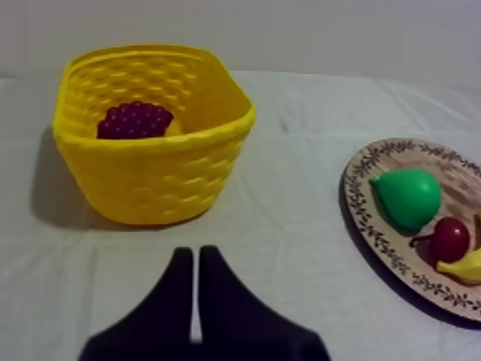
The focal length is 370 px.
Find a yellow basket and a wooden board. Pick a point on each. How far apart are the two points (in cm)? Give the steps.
Yellow basket: pixel (151, 180), depth ≈ 32.2 cm
Wooden board: pixel (473, 189), depth ≈ 43.3 cm
Difference across the image ≈ 46.1 cm
Depth difference = 43.3 - 32.2 = 11.1 cm
Straight-line distance = sqrt(difference across the image^2 + depth difference^2) = sqrt(46.1^2 + 11.1^2) = 47.4 cm
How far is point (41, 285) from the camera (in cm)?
31.8
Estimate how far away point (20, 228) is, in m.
0.372
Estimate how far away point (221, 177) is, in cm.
36.3
